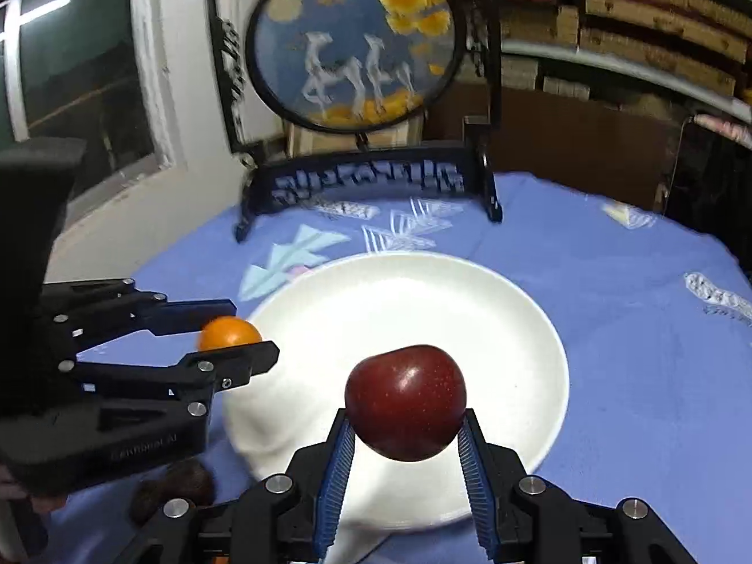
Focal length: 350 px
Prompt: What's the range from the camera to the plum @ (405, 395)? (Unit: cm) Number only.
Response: 10.0

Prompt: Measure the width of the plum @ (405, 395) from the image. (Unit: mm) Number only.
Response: 38

